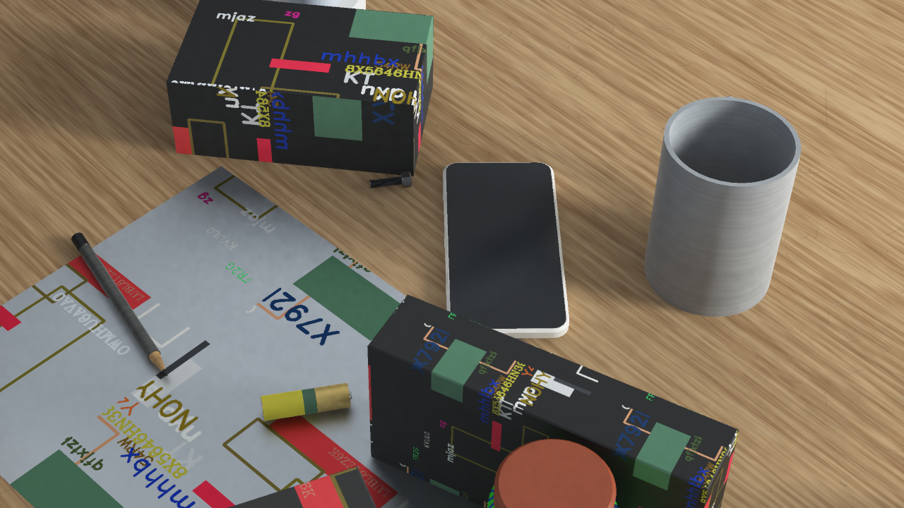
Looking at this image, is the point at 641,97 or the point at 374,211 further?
the point at 641,97

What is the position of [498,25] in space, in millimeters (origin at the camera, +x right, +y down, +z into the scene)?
(34, -170, 1140)

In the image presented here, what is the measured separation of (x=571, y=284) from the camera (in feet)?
3.130

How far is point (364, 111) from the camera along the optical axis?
3.234ft

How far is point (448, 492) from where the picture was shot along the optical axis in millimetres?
841

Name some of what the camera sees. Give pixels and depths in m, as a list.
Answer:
- bolt [394, 180]: 1.009 m
- box [520, 396]: 0.767 m

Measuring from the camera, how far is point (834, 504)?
0.840m

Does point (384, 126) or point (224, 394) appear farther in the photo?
point (384, 126)

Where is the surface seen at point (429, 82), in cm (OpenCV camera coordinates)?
(-1.6, -11.8, 105.9)

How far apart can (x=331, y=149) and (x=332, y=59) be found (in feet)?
0.194

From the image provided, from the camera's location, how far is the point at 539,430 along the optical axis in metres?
0.764

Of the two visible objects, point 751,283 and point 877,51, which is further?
point 877,51

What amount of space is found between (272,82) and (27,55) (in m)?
0.225

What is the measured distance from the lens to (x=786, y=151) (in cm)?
90.5

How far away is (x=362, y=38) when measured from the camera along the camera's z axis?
1.024m

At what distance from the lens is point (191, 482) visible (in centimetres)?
84.3

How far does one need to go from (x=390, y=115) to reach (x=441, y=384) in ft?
0.852

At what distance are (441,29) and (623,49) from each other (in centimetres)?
13.5
